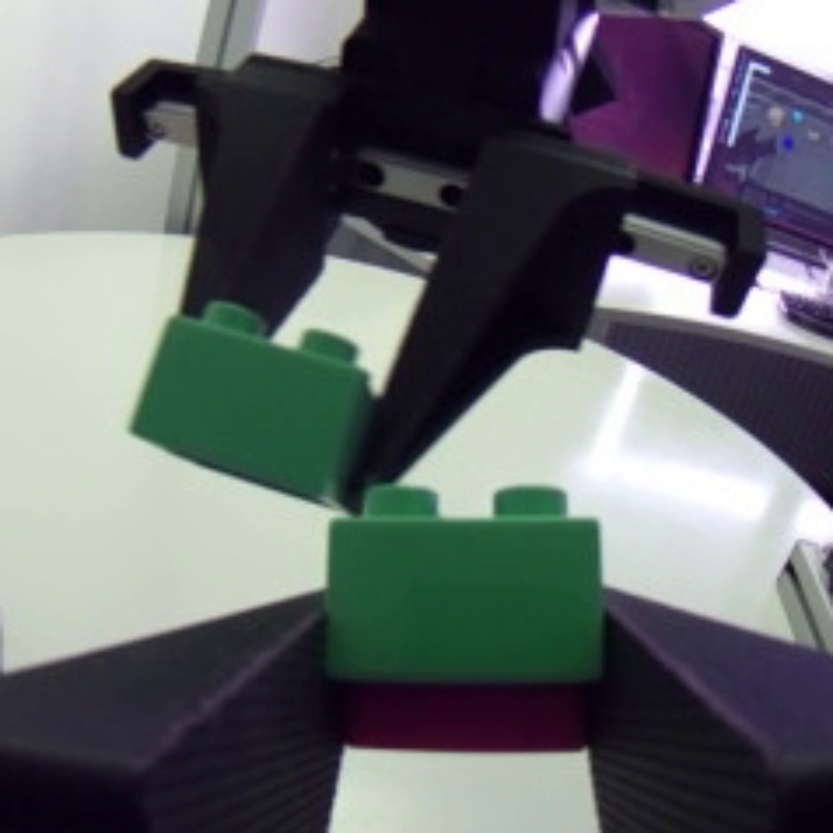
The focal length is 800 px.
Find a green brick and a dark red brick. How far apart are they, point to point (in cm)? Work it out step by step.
Green brick: at (470, 582), depth ≈ 9.1 cm
Dark red brick: at (470, 722), depth ≈ 9.4 cm
Difference in the image plane ≈ 1.9 cm
Depth difference = 9.4 - 9.1 = 0.3 cm
Distance = √(difference in the image plane² + depth difference²) = √(1.9² + 0.3²) = 1.9 cm
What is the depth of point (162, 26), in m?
1.078
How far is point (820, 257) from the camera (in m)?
1.833
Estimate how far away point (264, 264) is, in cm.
15.4
